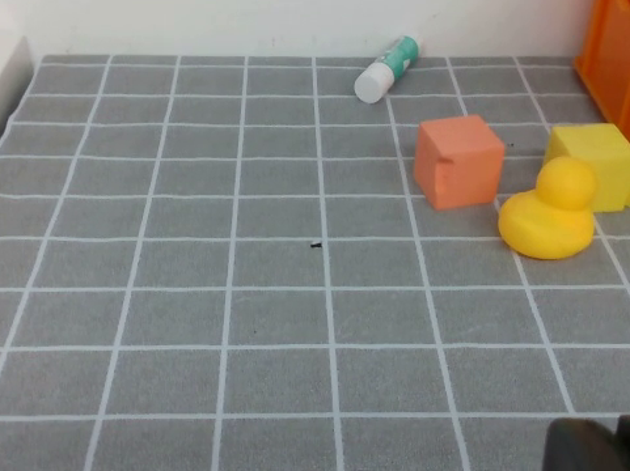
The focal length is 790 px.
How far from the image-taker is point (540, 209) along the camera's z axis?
0.413 m

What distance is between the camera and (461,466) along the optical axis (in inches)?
12.40

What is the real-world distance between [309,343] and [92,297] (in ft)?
0.366

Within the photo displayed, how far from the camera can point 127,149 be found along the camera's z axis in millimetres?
496

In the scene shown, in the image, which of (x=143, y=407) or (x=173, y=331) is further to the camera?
(x=173, y=331)

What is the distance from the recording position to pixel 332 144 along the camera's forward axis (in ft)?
1.661

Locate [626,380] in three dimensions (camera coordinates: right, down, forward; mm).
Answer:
(138, 64, 354)

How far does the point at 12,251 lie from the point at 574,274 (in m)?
0.292

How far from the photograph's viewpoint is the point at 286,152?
1.635 feet

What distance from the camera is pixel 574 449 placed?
0.099 meters

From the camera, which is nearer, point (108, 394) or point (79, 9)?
point (108, 394)

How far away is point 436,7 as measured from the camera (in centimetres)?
58.2

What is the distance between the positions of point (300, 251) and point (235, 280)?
41 millimetres

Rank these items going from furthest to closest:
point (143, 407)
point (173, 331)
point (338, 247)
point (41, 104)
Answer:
point (41, 104) > point (338, 247) > point (173, 331) > point (143, 407)

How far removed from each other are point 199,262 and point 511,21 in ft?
1.045

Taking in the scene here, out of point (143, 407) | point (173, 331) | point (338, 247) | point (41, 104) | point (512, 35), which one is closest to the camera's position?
point (143, 407)

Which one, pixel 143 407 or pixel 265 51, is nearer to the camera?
pixel 143 407

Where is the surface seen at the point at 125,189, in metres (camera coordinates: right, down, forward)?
(-0.111, -0.027, 0.463)

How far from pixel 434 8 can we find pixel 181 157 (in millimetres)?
223

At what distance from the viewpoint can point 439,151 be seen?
43.3cm

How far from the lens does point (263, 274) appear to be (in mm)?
406

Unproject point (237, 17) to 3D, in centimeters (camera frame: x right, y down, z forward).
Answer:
(-5.6, -15.7, 58.1)

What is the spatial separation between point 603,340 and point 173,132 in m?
0.290
